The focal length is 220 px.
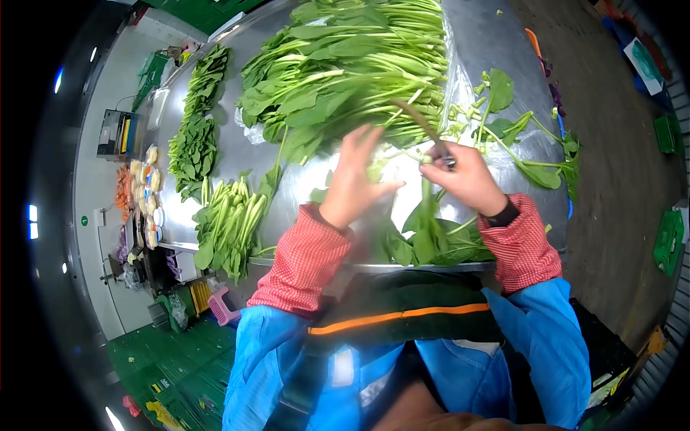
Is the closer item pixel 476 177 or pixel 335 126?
pixel 476 177

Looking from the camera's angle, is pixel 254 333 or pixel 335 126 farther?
pixel 335 126

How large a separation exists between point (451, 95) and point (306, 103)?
329 millimetres

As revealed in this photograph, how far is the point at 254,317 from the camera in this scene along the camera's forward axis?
0.907ft

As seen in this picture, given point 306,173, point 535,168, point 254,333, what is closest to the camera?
point 254,333

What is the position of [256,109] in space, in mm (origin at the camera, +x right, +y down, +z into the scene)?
(-287, -266, 460)

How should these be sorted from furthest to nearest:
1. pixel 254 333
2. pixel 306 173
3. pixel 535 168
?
pixel 306 173
pixel 535 168
pixel 254 333

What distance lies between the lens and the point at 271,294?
0.988ft

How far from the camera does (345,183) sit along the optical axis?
0.993 ft

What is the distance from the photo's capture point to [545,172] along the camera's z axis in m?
0.38

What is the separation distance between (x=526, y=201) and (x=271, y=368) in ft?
1.23

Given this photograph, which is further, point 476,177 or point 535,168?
point 535,168

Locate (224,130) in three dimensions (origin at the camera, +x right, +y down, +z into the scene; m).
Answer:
(-0.547, -0.316, 0.662)

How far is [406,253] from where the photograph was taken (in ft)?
1.61

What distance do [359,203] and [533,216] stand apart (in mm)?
243

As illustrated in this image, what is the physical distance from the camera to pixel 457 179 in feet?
0.86

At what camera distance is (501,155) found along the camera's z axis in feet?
1.41

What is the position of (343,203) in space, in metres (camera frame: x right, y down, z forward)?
(-0.036, -0.015, 0.302)

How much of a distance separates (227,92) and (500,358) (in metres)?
1.03

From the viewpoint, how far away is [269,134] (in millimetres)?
544

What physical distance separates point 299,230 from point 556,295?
37.7 cm

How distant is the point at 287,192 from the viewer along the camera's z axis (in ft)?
1.98

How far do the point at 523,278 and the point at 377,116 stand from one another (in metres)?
0.42
